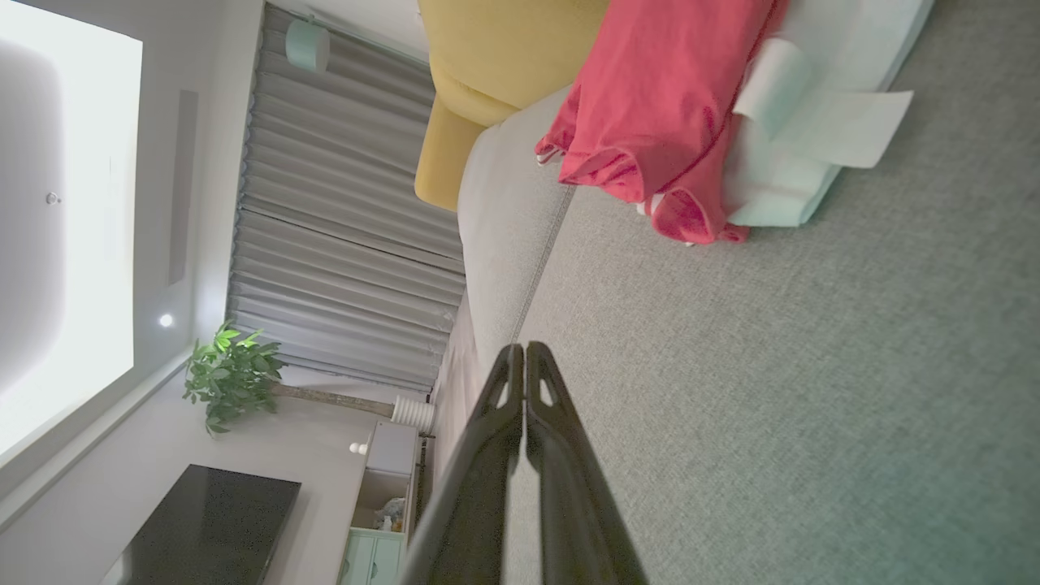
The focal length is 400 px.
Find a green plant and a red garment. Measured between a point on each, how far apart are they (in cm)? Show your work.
Green plant: pixel (232, 366), depth ≈ 294.1 cm
Red garment: pixel (652, 157), depth ≈ 14.3 cm
Gap across the image ≈ 221.8 cm
Depth gap = 294.1 − 14.3 = 279.8 cm
Distance = √(gap across the image² + depth gap²) = √(221.8² + 279.8²) = 357.0 cm
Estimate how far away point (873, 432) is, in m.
0.107
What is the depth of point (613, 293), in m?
0.242
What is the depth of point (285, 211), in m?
3.352
